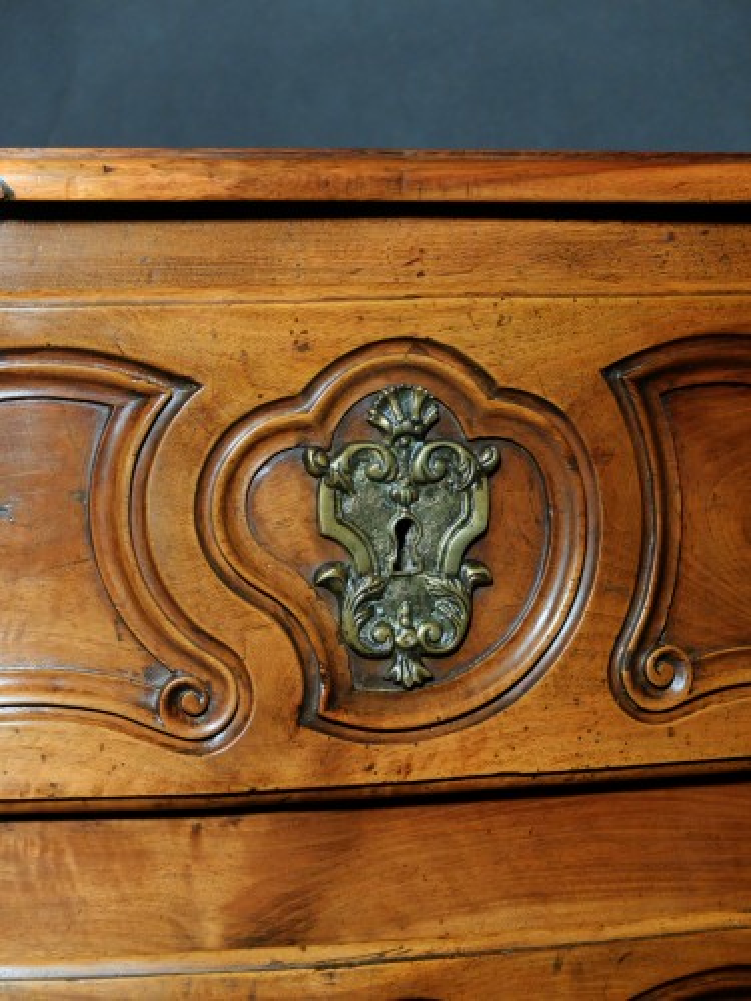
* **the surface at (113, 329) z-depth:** 35.8 inches
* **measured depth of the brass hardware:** 36.9 inches
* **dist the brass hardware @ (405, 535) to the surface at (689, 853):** 7.2 inches
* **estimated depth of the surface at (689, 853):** 39.1 inches
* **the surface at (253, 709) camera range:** 36.8 inches
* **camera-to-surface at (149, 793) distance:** 36.6 inches
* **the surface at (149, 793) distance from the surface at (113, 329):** 7.0 inches
